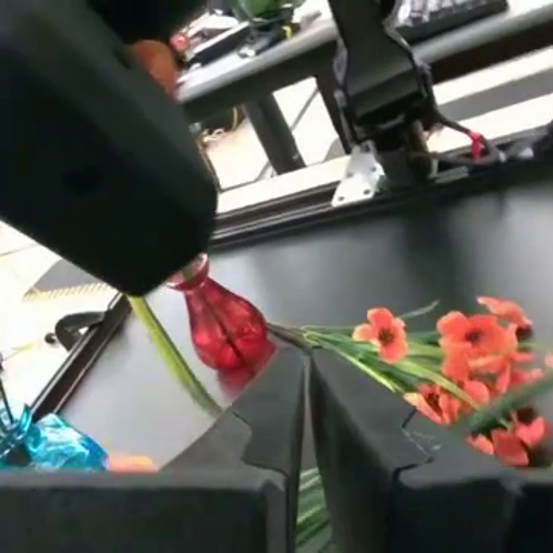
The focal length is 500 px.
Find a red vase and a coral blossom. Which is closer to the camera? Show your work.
Red vase: at (231, 337), depth ≈ 43.8 cm
Coral blossom: at (384, 331), depth ≈ 31.9 cm
Comparison: 31.9 < 43.8
Closer to the camera: coral blossom
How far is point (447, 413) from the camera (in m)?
0.293
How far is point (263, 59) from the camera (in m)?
0.816
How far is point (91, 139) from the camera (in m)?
0.073
